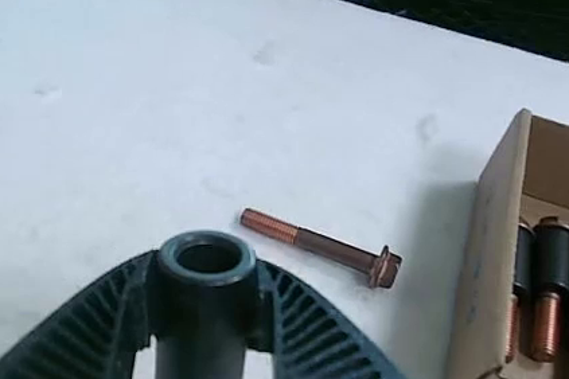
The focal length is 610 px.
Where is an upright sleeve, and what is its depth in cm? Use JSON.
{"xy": [203, 321], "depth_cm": 12.1}
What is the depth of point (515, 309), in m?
0.258
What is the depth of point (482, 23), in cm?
65.5
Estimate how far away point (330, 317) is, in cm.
11.0
